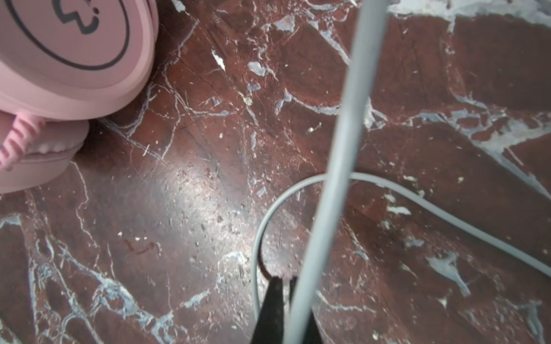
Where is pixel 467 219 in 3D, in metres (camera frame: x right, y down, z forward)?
(0.104, 0.024, 0.130)

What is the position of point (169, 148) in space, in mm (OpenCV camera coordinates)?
(-74, -16, 172)

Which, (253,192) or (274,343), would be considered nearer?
(274,343)

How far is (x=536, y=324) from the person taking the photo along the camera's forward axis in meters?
0.126

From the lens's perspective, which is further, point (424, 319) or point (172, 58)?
point (172, 58)

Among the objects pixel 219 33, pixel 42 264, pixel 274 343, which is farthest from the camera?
pixel 42 264

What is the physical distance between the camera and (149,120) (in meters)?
0.175

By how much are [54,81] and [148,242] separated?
0.110 metres

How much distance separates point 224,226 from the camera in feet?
0.542

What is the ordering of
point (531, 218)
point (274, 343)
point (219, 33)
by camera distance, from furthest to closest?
point (219, 33)
point (531, 218)
point (274, 343)

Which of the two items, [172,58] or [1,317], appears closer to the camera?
[172,58]

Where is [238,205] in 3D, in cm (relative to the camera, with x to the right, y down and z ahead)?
(-2.4, 2.0, 16.2)

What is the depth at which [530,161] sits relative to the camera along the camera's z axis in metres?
0.121

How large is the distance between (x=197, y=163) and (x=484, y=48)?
0.182 meters

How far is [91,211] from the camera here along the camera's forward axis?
0.191m

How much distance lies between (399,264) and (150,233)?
0.164 m

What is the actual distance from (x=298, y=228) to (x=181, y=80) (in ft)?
0.404

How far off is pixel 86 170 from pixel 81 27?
0.109 metres

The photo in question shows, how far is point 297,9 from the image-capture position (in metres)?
0.145

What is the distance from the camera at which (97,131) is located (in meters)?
0.186

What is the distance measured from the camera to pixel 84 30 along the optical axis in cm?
11.8

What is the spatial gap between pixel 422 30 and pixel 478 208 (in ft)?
0.318

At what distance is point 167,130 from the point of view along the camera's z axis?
172 mm
